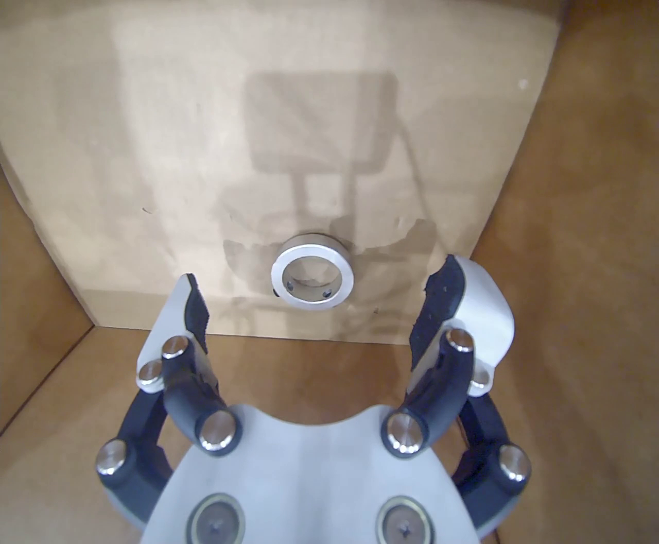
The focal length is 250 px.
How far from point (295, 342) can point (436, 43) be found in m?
0.202

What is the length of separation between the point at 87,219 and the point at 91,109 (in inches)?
2.69

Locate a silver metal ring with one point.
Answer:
(313, 277)

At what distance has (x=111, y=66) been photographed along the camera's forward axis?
0.102 metres

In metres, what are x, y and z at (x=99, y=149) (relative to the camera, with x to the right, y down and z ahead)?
(-0.114, -0.060, 0.123)

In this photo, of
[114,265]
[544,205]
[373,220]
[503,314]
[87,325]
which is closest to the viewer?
[503,314]

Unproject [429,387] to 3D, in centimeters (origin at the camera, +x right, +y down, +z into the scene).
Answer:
(3.1, 3.4, 6.6)

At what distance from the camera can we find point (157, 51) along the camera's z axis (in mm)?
98

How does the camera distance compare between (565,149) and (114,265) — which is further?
(114,265)

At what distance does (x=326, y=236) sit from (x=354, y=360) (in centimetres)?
10.7

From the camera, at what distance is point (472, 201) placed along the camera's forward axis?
127mm

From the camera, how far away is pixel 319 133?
0.373 feet

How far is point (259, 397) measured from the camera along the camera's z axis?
168 mm

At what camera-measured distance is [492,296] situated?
0.076m

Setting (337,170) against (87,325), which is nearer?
(337,170)

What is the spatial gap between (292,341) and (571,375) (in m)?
0.171

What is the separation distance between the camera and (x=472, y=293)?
7.6 cm

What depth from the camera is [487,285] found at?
7.9 cm
